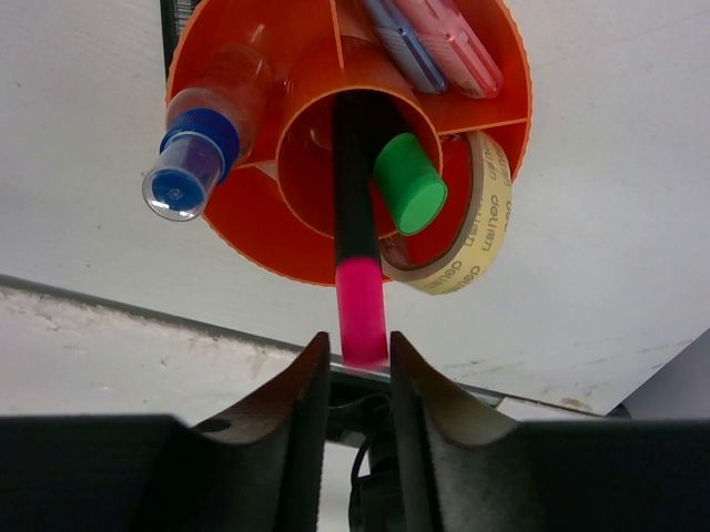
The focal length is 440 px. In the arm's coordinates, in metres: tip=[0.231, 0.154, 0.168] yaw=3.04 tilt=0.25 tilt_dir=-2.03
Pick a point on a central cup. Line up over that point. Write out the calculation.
Central cup: pixel (305, 165)
Going straight down, the gripper lands at: (339, 149)
Error right in the image ~ -0.018 m
Error up in the image ~ 0.026 m (measured in the arm's xy plane; from this camera angle, the point appears below the landing spot)
Image right, in the arm's axes = (cos(yaw), sin(yaw)) = (cos(3.04), sin(3.04)) = (-0.995, 0.101)
Image up, in the arm's axes = (-sin(yaw), cos(yaw)) = (-0.101, -0.995)
Move = error right * image right + error up * image up = -0.018 * (-0.995, 0.101) + 0.026 * (-0.101, -0.995) = (0.015, -0.028) m
Goal = tip + move = (0.231, 0.154) + (0.015, -0.028) = (0.246, 0.126) m
Distance to move = sqrt(0.015**2 + (-0.028)**2) = 0.032 m
Lined up before the move (within 0.02 m)? 0.032 >= 0.02, so no
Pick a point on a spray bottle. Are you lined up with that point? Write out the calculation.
Spray bottle: pixel (190, 165)
Going straight down, the gripper lands at: (339, 149)
Error right in the image ~ -0.047 m
Error up in the image ~ 0.056 m (measured in the arm's xy plane; from this camera angle, the point appears below the landing spot)
Image right, in the arm's axes = (cos(yaw), sin(yaw)) = (cos(3.04), sin(3.04)) = (-0.995, 0.101)
Image up, in the arm's axes = (-sin(yaw), cos(yaw)) = (-0.101, -0.995)
Move = error right * image right + error up * image up = -0.047 * (-0.995, 0.101) + 0.056 * (-0.101, -0.995) = (0.041, -0.060) m
Goal = tip + move = (0.231, 0.154) + (0.041, -0.060) = (0.272, 0.094) m
Distance to move = sqrt(0.041**2 + (-0.060)**2) = 0.073 m
Lined up (within 0.02 m)? 0.073 >= 0.02, so no
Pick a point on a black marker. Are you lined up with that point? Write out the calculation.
Black marker: pixel (362, 311)
Going straight down, the gripper lands at: (339, 149)
Error right in the image ~ 0.000 m
Error up in the image ~ 0.013 m (measured in the arm's xy plane; from this camera angle, the point appears below the landing spot)
Image right, in the arm's axes = (cos(yaw), sin(yaw)) = (cos(3.04), sin(3.04)) = (-0.995, 0.101)
Image up, in the arm's axes = (-sin(yaw), cos(yaw)) = (-0.101, -0.995)
Move = error right * image right + error up * image up = 0.000 * (-0.995, 0.101) + 0.013 * (-0.101, -0.995) = (-0.001, -0.013) m
Goal = tip + move = (0.231, 0.154) + (-0.001, -0.013) = (0.230, 0.141) m
Distance to move = sqrt((-0.001)**2 + (-0.013)**2) = 0.013 m
Lined up (within 0.02 m)? 0.013 < 0.02, so yes
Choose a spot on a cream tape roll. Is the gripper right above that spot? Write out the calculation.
Cream tape roll: pixel (489, 211)
Going straight down, the gripper lands at: (339, 149)
Error right in the image ~ 0.054 m
Error up in the image ~ 0.021 m (measured in the arm's xy plane; from this camera angle, the point appears below the landing spot)
Image right, in the arm's axes = (cos(yaw), sin(yaw)) = (cos(3.04), sin(3.04)) = (-0.995, 0.101)
Image up, in the arm's axes = (-sin(yaw), cos(yaw)) = (-0.101, -0.995)
Move = error right * image right + error up * image up = 0.054 * (-0.995, 0.101) + 0.021 * (-0.101, -0.995) = (-0.056, -0.015) m
Goal = tip + move = (0.231, 0.154) + (-0.056, -0.015) = (0.175, 0.139) m
Distance to move = sqrt((-0.056)**2 + (-0.015)**2) = 0.058 m
Lined up (within 0.02 m)? 0.058 >= 0.02, so no
